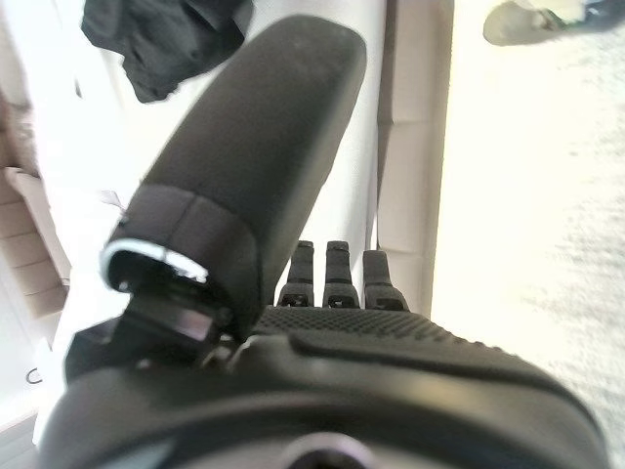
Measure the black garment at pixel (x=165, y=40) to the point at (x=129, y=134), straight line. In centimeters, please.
34.9 centimeters
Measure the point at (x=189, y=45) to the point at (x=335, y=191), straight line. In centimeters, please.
31.5 centimeters
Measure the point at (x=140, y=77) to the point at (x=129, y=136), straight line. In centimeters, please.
25.4 centimeters
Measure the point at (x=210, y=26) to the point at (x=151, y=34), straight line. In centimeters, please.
12.7 centimeters
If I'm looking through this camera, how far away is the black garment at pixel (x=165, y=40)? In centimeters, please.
44.1 centimeters
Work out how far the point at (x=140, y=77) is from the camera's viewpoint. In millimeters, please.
511 millimeters
